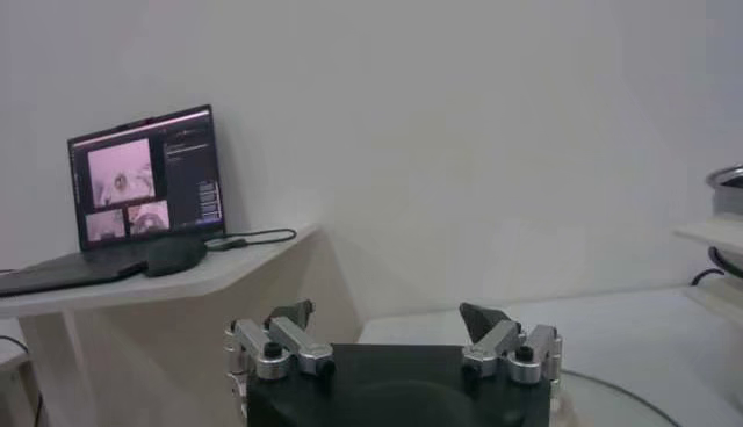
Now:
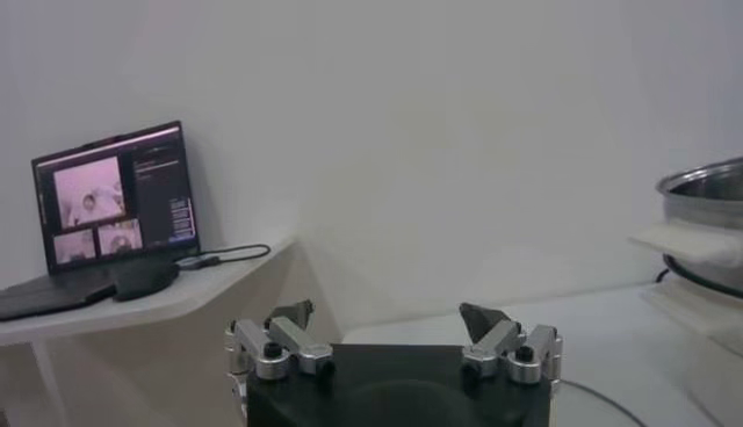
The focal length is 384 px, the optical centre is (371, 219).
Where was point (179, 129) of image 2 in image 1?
[209, 112]
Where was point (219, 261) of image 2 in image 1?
[246, 243]
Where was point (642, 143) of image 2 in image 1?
[685, 137]
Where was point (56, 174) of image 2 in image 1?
[90, 154]
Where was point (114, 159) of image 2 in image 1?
[145, 141]
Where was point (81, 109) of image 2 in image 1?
[115, 91]
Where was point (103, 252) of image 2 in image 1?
[132, 231]
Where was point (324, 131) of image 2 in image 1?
[352, 118]
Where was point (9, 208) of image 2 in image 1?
[47, 186]
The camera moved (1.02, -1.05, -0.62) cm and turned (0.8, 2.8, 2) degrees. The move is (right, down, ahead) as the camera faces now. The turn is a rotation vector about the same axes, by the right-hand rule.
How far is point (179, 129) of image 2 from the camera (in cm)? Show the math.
Match in image 1: (209, 112)
Lens distortion: small
Corrected for the turn = (209, 112) rotated by (-0.8, -2.8, -2) degrees = (183, 122)
Shift in y = 122 - 129 = -7 px, too small to triangulate
Depth by eye ~ 71.1 cm
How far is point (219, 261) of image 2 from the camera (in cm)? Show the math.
Match in image 1: (246, 243)
Lens distortion: small
Corrected for the turn = (246, 243) rotated by (-0.8, -2.8, -2) degrees = (226, 254)
Shift in x = 226 - 219 = 7 px, too small to triangulate
Depth by eye ~ 56.0 cm
